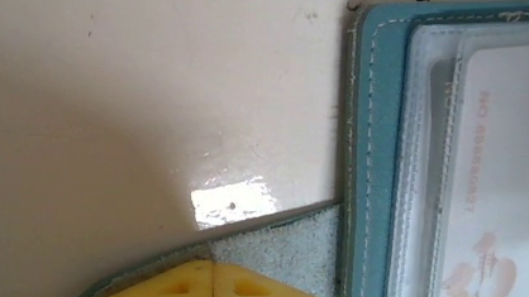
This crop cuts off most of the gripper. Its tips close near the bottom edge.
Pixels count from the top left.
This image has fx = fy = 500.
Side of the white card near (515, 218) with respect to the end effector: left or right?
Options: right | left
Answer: right
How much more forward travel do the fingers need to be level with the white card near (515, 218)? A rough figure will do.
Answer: 2 cm
